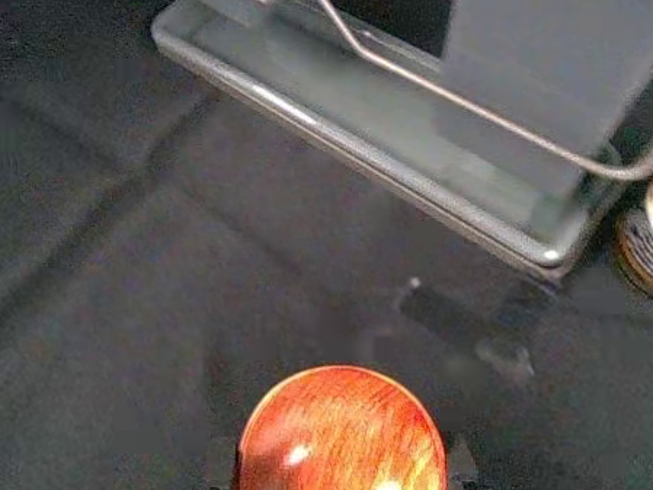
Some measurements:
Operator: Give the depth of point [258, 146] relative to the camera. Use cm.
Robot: 28.4 cm
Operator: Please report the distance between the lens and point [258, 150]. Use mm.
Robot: 283 mm
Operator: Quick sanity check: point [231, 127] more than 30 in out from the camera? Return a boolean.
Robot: false
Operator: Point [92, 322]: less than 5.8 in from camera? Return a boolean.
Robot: false
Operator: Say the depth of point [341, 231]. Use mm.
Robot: 265 mm
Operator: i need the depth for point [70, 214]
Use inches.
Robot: 11.1 in
